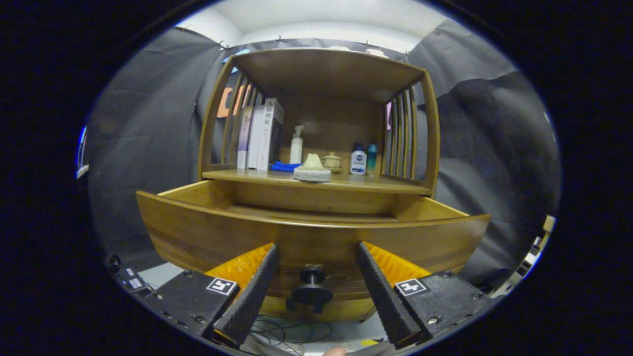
point <436, 237> distance from lens (cm):
13.6
distance from point <267, 228> to the countertop stand books at pixel <259, 136> (cm):
42.2
distance camera to the small lidded jar at pixel <331, 161> (cm):
56.6
point <204, 233> camera depth (cm):
13.5
depth reading for point <385, 241> (cm):
13.6
